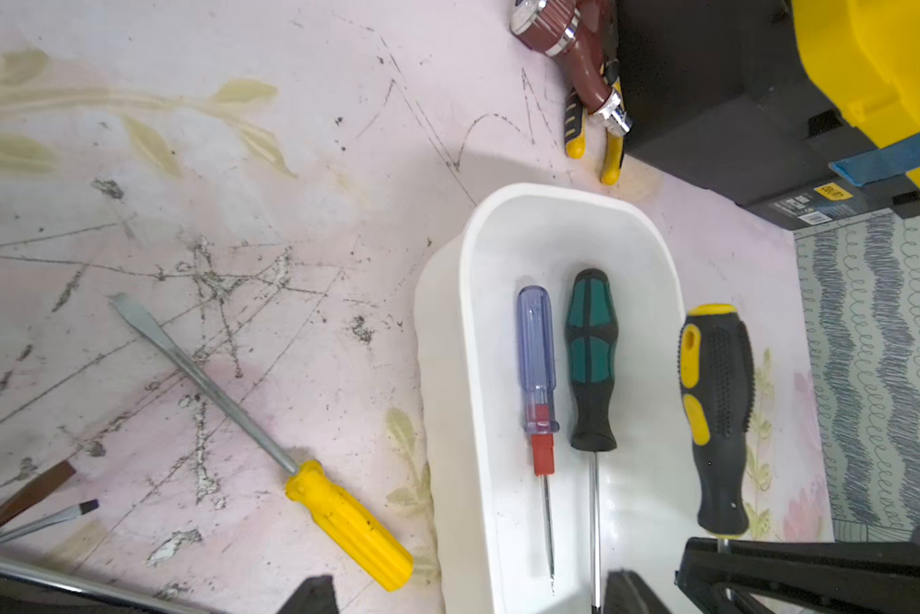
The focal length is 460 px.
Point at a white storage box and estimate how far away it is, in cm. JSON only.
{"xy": [540, 233], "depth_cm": 26.8}
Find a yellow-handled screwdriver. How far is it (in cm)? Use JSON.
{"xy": [340, 514], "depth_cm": 19.7}
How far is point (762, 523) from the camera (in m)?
0.446
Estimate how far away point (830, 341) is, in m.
0.618
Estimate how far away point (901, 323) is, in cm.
55.7
